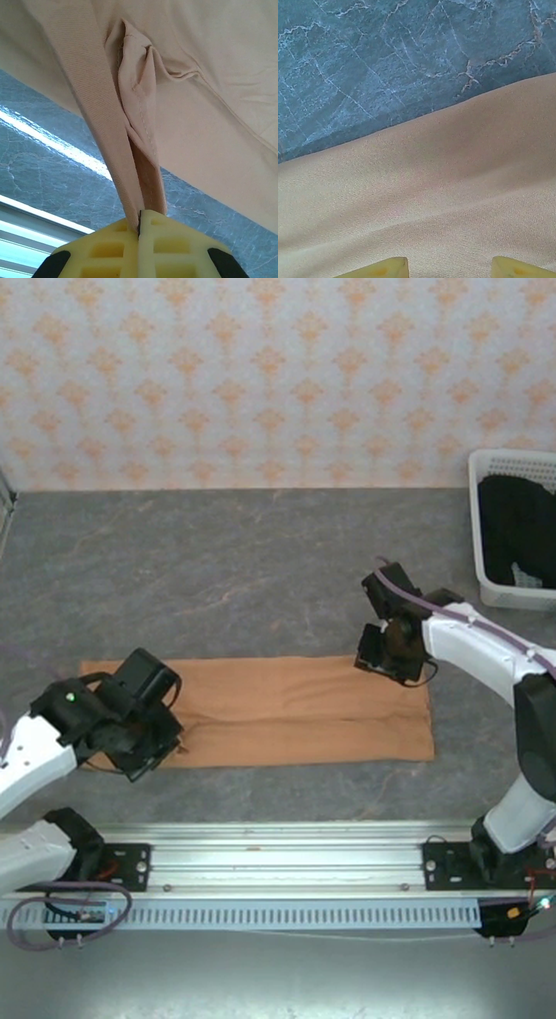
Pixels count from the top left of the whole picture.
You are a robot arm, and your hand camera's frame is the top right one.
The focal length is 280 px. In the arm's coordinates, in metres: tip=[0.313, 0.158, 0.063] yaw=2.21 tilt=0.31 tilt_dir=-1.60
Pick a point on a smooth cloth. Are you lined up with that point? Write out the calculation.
Smooth cloth: pixel (504, 195)
Where the gripper would land: (473, 211)
Gap right in the picture: about 0.014 m
Gap up in the picture: about 0.011 m
Picture right, in the arm's axes = (cos(yaw), sin(yaw)) = (cos(2.21), sin(2.21)) = (-0.597, 0.803)
Picture up, in the arm's axes = (-sin(yaw), cos(yaw)) = (-0.803, -0.597)
Move = gap right * picture right + gap up * picture up = 0.014 * (-0.597, 0.803) + 0.011 * (-0.803, -0.597) = (-0.017, 0.005) m
Target = tip + move = (0.313, 0.158) + (-0.017, 0.005) = (0.296, 0.163) m
Length of the move = sqrt((-0.017)^2 + 0.005^2) = 0.018 m
Lined up (within 0.02 m)? 0.018 < 0.02, so yes
